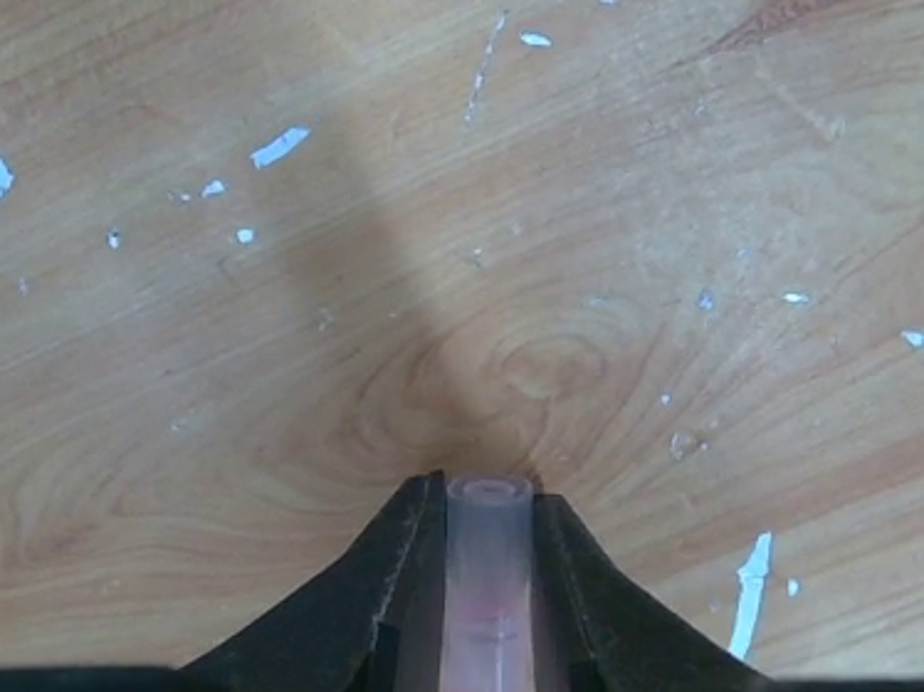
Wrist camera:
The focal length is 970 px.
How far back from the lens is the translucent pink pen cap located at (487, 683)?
161 mm
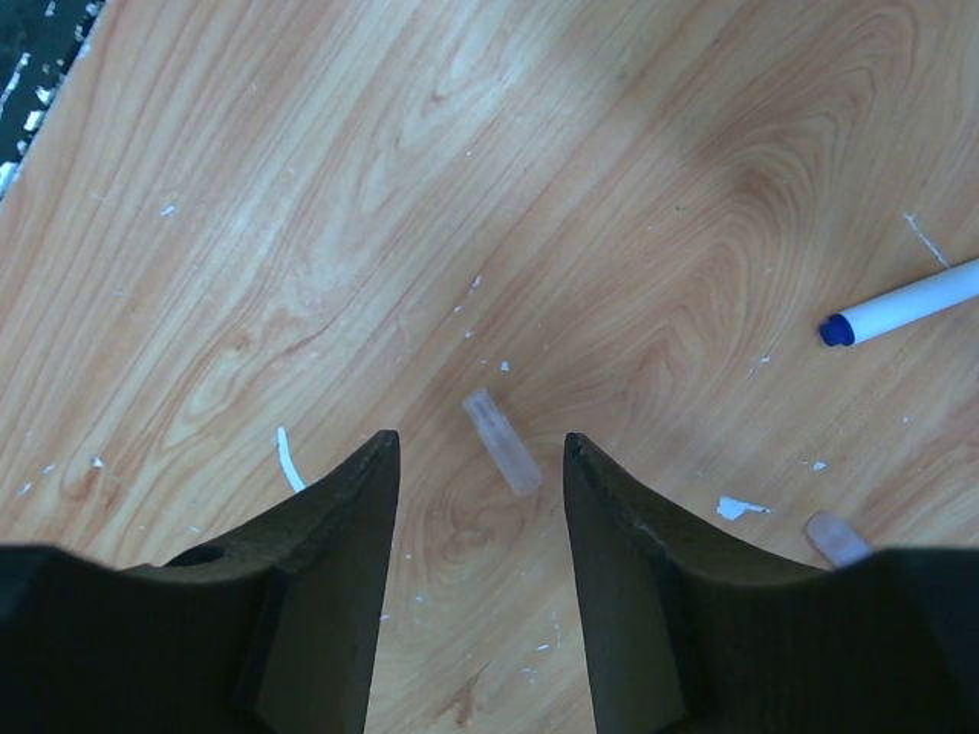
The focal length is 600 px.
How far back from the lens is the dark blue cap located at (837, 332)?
166 mm
